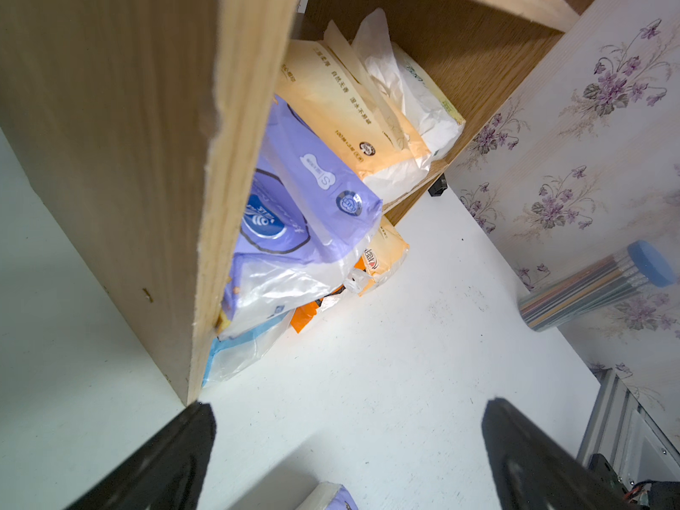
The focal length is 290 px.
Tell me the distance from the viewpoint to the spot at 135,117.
Roughly 2.4 inches.

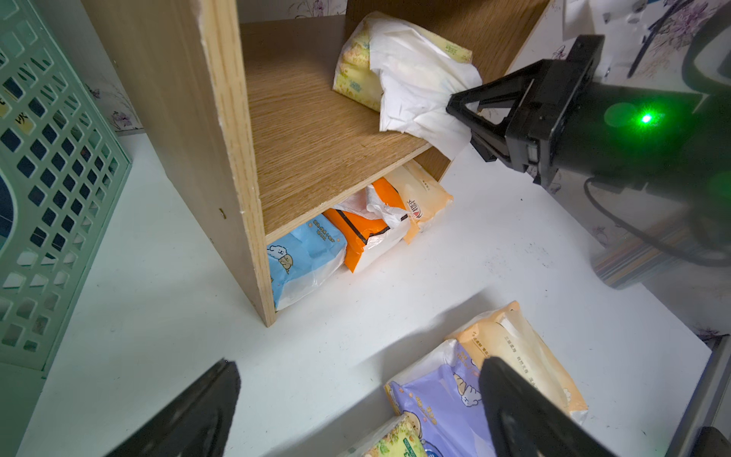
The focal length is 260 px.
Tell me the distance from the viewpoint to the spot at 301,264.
Roughly 10.7 inches.

